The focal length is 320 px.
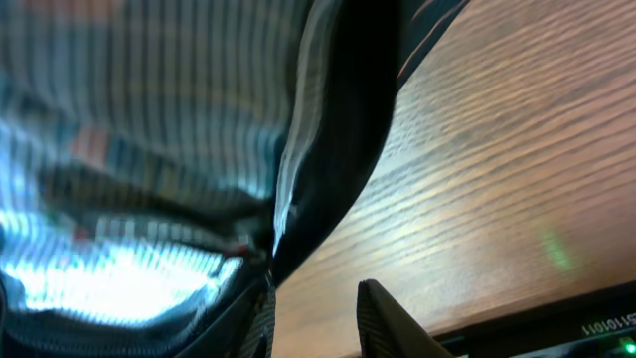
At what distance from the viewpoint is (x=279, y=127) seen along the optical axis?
0.11m

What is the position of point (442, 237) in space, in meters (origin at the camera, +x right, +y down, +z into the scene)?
(0.066, 0.031, 0.167)

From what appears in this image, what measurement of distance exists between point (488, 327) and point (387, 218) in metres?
0.16

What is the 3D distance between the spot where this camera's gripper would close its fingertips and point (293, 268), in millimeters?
73

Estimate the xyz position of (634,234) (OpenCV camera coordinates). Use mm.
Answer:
(189, 33, 189)

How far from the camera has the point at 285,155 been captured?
11.5 centimetres

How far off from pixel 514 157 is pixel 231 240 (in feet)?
0.40

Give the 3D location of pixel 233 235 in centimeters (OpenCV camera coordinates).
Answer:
(-3.4, 2.4, 13.2)

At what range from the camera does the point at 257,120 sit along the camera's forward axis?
0.343 feet

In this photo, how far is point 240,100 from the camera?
9.9cm

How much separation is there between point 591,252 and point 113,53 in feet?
0.87

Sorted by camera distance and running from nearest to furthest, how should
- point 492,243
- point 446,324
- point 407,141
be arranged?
point 407,141 < point 492,243 < point 446,324

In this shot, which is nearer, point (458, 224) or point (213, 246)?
point (213, 246)

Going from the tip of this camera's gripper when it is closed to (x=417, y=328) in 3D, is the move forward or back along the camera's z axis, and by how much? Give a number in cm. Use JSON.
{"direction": "back", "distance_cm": 3.1}

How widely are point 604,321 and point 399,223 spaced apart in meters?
0.18

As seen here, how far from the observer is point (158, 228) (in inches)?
4.81

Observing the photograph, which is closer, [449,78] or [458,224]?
[449,78]

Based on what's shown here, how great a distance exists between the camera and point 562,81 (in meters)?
0.11

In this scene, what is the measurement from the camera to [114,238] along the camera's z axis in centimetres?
12.1

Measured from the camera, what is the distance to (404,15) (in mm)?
90

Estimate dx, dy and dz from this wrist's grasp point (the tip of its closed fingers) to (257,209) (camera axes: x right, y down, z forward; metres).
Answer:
(-0.022, -0.022, 0.033)

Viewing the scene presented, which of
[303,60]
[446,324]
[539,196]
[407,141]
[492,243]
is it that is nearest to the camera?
[303,60]

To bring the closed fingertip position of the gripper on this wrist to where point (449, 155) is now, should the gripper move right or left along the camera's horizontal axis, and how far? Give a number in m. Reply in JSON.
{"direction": "right", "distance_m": 0.054}

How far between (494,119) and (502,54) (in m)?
0.03

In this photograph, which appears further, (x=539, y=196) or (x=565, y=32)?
(x=539, y=196)

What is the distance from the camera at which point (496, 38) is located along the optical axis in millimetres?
98

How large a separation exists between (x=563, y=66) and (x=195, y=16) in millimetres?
117
